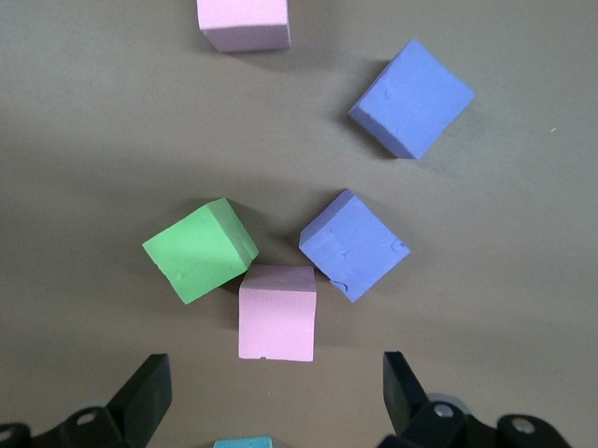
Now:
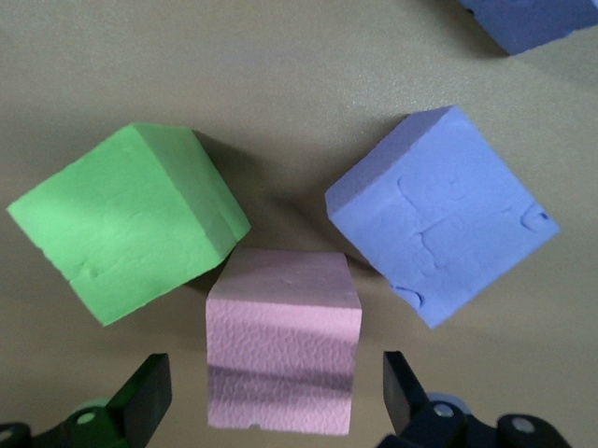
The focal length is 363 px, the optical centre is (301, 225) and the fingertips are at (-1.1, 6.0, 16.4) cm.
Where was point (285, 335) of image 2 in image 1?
[279, 305]
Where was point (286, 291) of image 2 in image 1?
[279, 285]
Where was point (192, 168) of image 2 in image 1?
[230, 222]
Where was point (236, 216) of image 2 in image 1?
[251, 246]
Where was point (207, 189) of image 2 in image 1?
[237, 232]
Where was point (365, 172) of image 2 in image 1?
[318, 223]
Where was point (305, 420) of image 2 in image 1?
[289, 353]
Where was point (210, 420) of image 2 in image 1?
[240, 355]
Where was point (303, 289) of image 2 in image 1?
[287, 284]
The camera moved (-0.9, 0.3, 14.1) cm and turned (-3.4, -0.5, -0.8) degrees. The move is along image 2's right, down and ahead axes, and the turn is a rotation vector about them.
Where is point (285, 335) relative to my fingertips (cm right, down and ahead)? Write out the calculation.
Same point in image 1: (279, 305)
Lens distortion: small
With the camera's turn undone = (279, 305) rotated by (3.4, 0.5, 0.8) degrees = (281, 282)
Shift in y = 282 - 335 = -53 px
Pixels from centre = 282 - 225 = 57 px
Depth = (focal length × move down - pixels from centre × move ahead) / shift = (363 × 0.3 - 57 × 14.1) / (-53) = (108.9 - 803.7) / (-53) = -694.8 / (-53) = 13.1 cm
Right of the camera = (x - centre x) × depth / focal length = (285 - 301) × 13.1 / 363 = -0.6 cm
Down from the camera = (y - centre y) × depth / focal length = (335 - 225) × 13.1 / 363 = 4.0 cm
From the fingertips = (right, down, depth) - fingertips = (-0.6, 4.0, 13.1) - (-1.1, 6.0, 16.4) = (0.5, -2.0, -3.3) cm
Between the fingers? no
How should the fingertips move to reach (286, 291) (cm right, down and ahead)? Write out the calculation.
Same point in image 1: (279, 285)
Lens distortion: small
With the camera's turn undone = (279, 285) rotated by (3.4, 0.5, 0.8) degrees = (282, 263)
Shift in y = 263 - 291 = -28 px
Pixels from centre = 263 - 225 = 38 px
Depth = (focal length × move down - pixels from centre × move ahead) / shift = (363 × 0.3 - 38 × 14.1) / (-28) = (108.9 - 535.8) / (-28) = -426.9 / (-28) = 15.2 cm
Right of the camera = (x - centre x) × depth / focal length = (286 - 301) × 15.2 / 363 = -0.6 cm
Down from the camera = (y - centre y) × depth / focal length = (291 - 225) × 15.2 / 363 = 2.8 cm
From the fingertips = (right, down, depth) - fingertips = (-0.6, 2.8, 15.2) - (-1.1, 6.0, 16.4) = (0.5, -3.2, -1.2) cm
Between the fingers? no
